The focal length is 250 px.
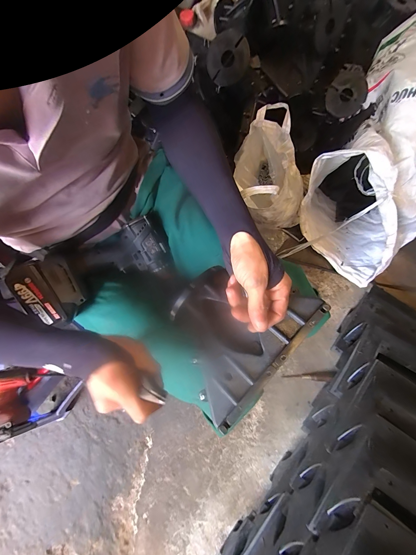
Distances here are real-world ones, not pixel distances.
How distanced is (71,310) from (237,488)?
2.324 feet

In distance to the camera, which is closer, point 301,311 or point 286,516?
point 301,311

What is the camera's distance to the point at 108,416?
745mm

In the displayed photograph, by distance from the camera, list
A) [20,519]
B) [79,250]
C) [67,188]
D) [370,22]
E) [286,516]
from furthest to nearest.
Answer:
[370,22], [20,519], [286,516], [79,250], [67,188]

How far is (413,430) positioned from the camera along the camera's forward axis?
1.530ft

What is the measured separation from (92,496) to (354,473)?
2.331 ft

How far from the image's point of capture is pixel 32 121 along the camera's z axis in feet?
0.68

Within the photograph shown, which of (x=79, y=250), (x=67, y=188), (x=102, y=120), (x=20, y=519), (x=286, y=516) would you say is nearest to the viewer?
(x=102, y=120)

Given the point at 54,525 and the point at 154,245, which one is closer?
the point at 154,245

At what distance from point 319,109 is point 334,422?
92.3 cm

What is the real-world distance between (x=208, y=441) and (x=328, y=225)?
82.2 centimetres

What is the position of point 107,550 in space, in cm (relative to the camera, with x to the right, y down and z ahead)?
(-28.5, 77.6, 69.8)

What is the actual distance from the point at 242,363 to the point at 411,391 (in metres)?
0.46

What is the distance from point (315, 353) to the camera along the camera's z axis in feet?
2.60

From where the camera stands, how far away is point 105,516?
70.3 cm

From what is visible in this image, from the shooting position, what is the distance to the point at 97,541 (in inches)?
27.43

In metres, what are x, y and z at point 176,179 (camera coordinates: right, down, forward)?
(-0.059, -0.181, 0.455)

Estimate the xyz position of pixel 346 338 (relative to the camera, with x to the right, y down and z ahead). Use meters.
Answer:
(0.410, 0.182, 0.728)

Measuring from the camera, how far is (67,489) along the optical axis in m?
0.71

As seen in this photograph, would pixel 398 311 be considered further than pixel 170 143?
Yes

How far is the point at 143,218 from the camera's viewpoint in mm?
436

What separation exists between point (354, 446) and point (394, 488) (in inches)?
3.40

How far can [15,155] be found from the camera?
22.8cm
